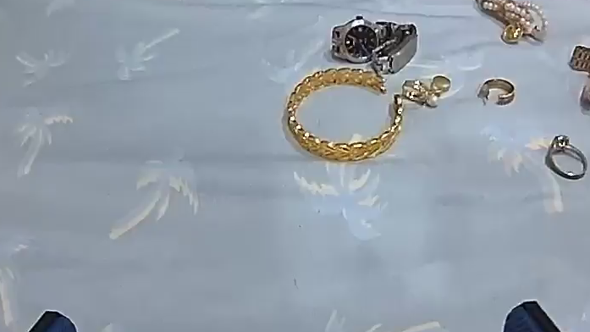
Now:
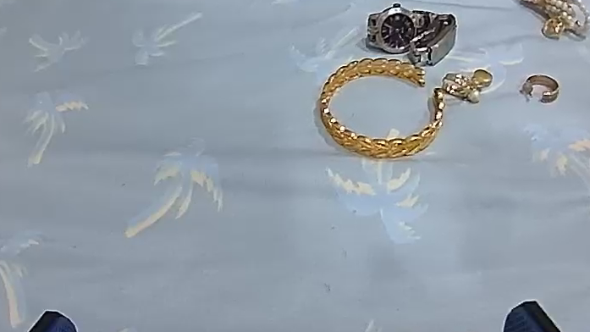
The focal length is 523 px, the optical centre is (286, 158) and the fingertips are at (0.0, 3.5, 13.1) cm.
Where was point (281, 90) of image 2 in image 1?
[253, 100]
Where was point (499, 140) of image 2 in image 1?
[457, 141]
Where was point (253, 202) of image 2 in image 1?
[228, 205]
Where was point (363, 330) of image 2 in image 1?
[327, 320]
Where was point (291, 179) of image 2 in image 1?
[262, 183]
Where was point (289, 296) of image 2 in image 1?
[261, 292]
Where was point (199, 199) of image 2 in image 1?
[176, 203]
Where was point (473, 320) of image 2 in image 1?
[433, 310]
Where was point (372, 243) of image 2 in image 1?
[336, 240]
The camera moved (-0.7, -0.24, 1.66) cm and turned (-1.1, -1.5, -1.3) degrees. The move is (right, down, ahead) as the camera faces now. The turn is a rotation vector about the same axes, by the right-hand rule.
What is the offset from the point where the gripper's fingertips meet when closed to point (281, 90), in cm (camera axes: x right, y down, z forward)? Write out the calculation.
Match in image 1: (253, 100)
Lens distortion: small
Without the rotation = (253, 100) rotated by (1.1, 1.5, 1.3) degrees = (268, 89)
Disparity in x = 268 - 281 = -13 px
Pixels from centre = 268 - 286 = -18 px
Depth = (focal length * move right - pixels from centre * move ahead) / disparity = (523 * (-0.7) - (-18) * 1.66) / (-13) = (-366.1 - (-29.88)) / (-13) = -336.22 / (-13) = 25.9 cm
Right of the camera = (x - centre x) * depth / focal length = (281 - 286) * 25.9 / 523 = -0.2 cm
Down from the camera = (y - centre y) * depth / focal length = (90 - 158) * 25.9 / 523 = -3.4 cm
Offset = (right, down, depth) - fingertips = (-0.2, -3.4, 25.9) - (0.0, 3.5, 13.1) = (-0.2, -6.9, 12.8) cm
Between the fingers? no
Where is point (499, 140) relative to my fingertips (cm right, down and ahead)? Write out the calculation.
Match in image 1: (457, 141)
Lens distortion: too large to triangulate
Depth by eye ≈ 21.6 cm
Right of the camera ≈ 9.4 cm
Down from the camera ≈ -0.8 cm
Offset = (right, down, depth) - fingertips = (9.4, -0.8, 21.6) - (0.0, 3.5, 13.1) = (9.4, -4.3, 8.5) cm
Between the fingers? no
